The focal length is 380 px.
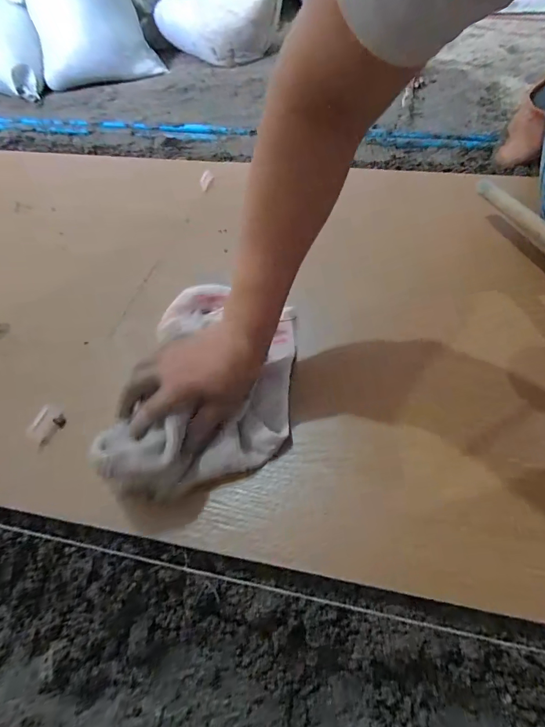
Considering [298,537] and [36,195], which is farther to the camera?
[36,195]

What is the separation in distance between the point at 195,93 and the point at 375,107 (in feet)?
3.485

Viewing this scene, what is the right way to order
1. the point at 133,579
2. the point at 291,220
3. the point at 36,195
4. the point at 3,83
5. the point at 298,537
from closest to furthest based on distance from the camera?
the point at 291,220 → the point at 298,537 → the point at 133,579 → the point at 36,195 → the point at 3,83

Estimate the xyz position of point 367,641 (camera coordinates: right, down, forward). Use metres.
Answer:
(0.086, 0.220, 0.354)

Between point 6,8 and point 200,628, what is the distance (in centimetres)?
159.3

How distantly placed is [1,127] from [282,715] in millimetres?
1348

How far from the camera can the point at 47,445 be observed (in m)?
0.471

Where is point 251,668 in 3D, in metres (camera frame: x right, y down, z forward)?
(-0.008, 0.256, 0.400)

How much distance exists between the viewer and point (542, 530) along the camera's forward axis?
327 mm

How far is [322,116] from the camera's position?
0.256 metres

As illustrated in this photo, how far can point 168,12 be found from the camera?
112.0 centimetres

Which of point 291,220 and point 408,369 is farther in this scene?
point 408,369

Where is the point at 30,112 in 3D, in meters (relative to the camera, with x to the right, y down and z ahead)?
(-0.665, -0.721, 1.094)

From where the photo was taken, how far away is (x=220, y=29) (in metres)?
1.020

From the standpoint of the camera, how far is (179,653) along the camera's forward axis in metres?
0.418

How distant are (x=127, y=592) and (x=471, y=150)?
908 mm

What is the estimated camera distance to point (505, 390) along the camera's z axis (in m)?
0.391

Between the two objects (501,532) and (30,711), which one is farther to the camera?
(30,711)

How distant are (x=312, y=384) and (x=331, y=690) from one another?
0.846ft

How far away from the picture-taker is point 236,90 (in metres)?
1.041

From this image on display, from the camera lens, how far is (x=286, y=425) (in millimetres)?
412

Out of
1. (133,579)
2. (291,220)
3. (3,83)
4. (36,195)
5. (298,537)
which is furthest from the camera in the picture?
(3,83)

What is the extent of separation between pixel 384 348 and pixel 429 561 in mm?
209
